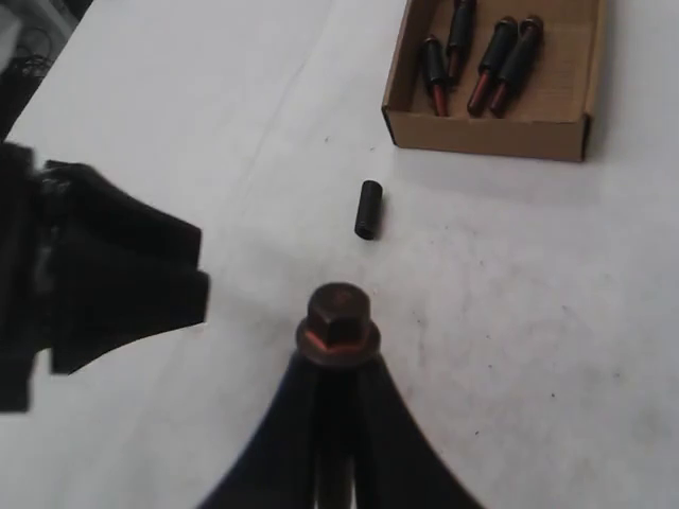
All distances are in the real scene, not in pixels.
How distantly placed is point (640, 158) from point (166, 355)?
12.01 inches

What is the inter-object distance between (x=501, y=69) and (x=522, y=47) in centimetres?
2.0

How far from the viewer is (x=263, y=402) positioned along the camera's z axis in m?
0.307

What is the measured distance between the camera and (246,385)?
31.6cm

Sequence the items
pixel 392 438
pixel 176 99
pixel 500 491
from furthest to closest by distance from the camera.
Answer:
pixel 176 99 > pixel 500 491 > pixel 392 438

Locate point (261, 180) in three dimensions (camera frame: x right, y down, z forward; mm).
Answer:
(-64, -37, 389)

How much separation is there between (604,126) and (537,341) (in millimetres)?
130

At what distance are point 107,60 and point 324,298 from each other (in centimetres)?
48.3

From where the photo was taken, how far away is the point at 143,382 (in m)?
0.336

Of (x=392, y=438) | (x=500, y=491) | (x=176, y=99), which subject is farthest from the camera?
(x=176, y=99)

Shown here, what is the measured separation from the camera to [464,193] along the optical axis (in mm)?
325

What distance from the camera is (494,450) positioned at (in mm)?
268

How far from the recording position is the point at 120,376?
342 mm

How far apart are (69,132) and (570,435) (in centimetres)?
46.1

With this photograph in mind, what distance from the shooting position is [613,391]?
260 mm

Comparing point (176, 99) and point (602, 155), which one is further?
point (176, 99)

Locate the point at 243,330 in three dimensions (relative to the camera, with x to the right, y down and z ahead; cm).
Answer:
(-6.7, 6.4, 33.6)

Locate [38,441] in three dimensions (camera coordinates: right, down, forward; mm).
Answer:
(-203, 139, 347)

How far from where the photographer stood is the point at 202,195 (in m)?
0.401

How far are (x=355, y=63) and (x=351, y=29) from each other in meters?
0.033

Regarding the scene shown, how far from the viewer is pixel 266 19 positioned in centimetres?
44.8

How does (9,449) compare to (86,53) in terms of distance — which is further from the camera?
(86,53)

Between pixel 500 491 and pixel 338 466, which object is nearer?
pixel 338 466
